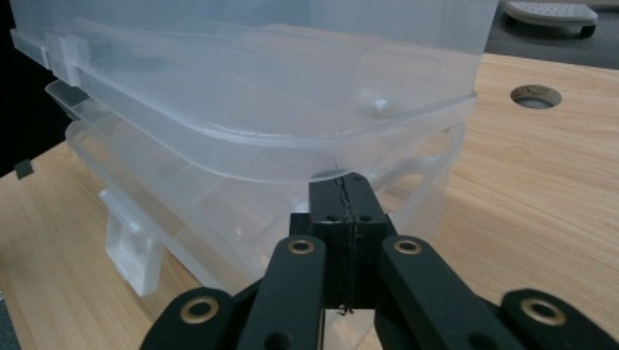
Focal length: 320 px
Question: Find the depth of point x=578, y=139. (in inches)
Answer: 12.1 in.

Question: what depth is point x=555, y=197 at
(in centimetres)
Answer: 26.8 cm.

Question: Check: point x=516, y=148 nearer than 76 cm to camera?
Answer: Yes.

